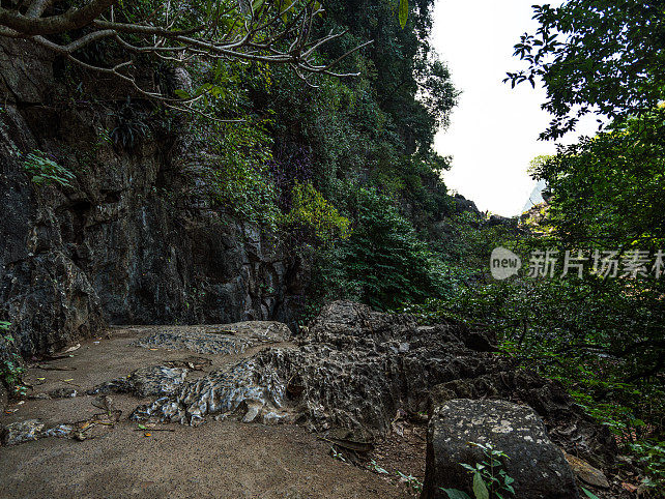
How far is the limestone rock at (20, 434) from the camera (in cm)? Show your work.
Edges: (1, 437), (44, 426)
Real size: about 31.0 cm
Size in pixels = sqrt((44 - 1)^2 + (437 - 426)^2) = 44 px
Focal length: about 330 px
Distance from the camera = focal length * real size / size in pixels = 330 * 31.0 / 44 = 232.5 cm
